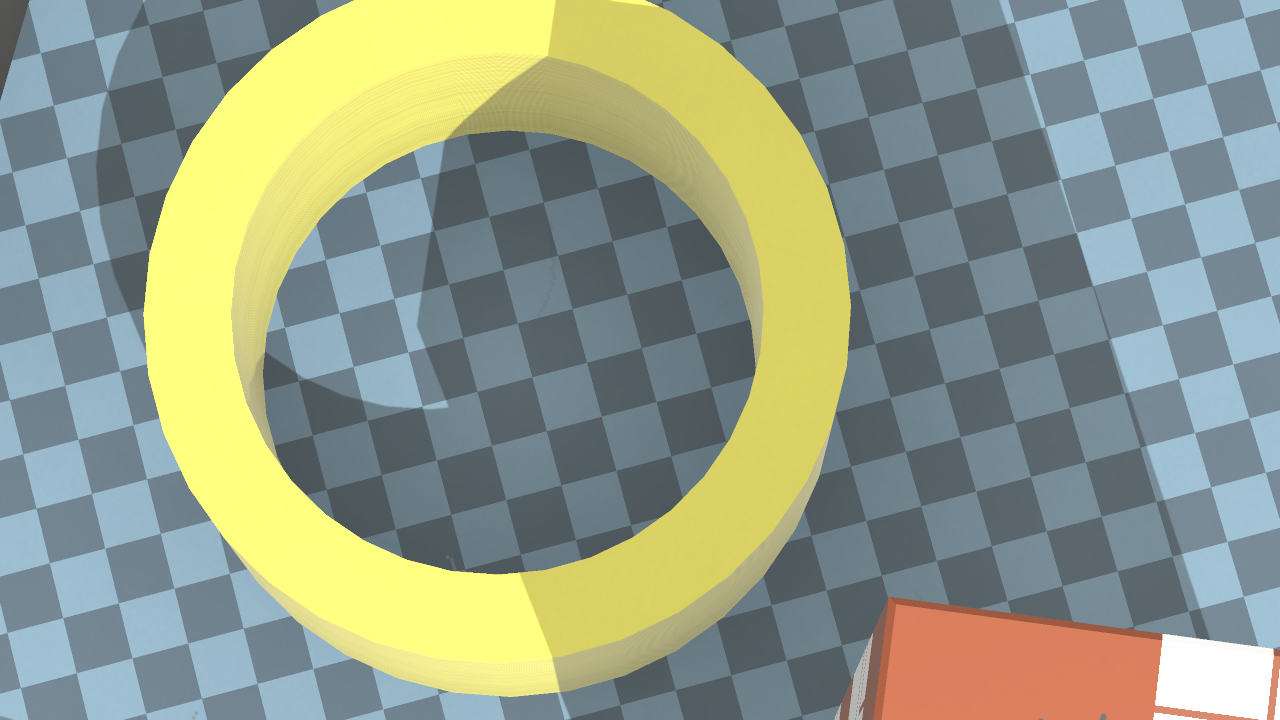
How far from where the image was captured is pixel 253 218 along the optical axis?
1.921 feet

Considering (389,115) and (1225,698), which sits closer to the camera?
(1225,698)

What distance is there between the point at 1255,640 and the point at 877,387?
0.227ft

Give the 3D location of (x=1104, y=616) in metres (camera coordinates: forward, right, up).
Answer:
(0.620, 0.071, -0.039)

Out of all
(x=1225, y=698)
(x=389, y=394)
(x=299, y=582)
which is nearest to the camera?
(x=1225, y=698)

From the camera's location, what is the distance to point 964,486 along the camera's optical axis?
2.047 feet

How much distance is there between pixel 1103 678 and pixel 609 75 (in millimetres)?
189

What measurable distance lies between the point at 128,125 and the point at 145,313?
0.06 m

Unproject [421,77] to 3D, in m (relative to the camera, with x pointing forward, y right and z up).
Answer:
(0.594, -0.032, 0.041)

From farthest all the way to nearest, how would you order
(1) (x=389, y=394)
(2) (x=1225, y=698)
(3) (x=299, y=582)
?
(1) (x=389, y=394) > (3) (x=299, y=582) > (2) (x=1225, y=698)

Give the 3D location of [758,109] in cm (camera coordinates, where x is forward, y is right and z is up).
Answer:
(58.5, 1.7, 3.6)

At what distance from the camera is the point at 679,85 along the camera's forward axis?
1.923 feet

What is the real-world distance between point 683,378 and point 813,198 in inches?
2.14

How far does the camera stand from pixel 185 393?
1.897 ft

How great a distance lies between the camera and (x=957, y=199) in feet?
2.07

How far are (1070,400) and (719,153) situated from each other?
0.255 ft

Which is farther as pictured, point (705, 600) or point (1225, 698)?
point (705, 600)

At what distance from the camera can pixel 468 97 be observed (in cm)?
61.2

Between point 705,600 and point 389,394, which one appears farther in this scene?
point 389,394

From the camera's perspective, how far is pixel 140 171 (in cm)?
63.4

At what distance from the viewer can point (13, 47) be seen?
2.083 ft

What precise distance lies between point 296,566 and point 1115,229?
0.14 metres

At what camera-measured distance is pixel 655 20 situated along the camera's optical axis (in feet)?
1.93
